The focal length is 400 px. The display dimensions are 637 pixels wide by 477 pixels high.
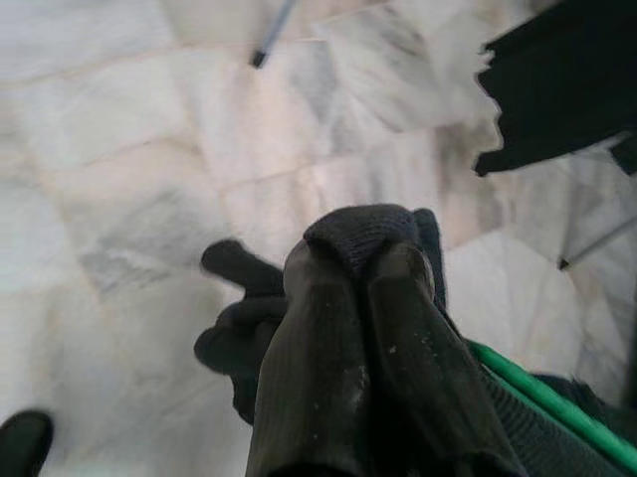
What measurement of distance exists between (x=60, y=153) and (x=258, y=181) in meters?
0.315

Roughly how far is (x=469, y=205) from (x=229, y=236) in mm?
618

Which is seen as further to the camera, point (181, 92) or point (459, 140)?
point (459, 140)

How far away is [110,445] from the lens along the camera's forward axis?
0.579 metres

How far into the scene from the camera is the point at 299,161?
0.793 metres

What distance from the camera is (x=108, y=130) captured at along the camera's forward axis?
0.626 m

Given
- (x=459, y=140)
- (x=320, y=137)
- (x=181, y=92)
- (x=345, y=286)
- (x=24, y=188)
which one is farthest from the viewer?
(x=459, y=140)

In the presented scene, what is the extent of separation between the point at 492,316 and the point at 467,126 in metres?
0.494

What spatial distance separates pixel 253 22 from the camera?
2.539ft

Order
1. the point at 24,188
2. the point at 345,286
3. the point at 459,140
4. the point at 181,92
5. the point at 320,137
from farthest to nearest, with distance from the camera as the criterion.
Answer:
the point at 459,140 → the point at 320,137 → the point at 181,92 → the point at 24,188 → the point at 345,286

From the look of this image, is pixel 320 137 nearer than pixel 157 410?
No

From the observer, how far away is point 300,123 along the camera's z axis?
0.804m

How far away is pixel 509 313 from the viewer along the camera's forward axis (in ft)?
3.349

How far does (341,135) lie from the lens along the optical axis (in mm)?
849

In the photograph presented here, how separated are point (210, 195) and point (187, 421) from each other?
0.374 m

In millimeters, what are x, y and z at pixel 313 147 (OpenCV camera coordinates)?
(-10, -194, 813)

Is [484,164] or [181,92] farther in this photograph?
[484,164]

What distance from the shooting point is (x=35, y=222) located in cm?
57.5

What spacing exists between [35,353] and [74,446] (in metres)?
0.142

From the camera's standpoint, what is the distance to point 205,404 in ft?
2.142

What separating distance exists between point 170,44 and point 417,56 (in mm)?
593

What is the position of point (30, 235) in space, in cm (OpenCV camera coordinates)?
(-41.4, -1.2, 57.1)

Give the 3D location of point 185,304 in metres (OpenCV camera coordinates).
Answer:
(-0.218, 0.102, 0.658)
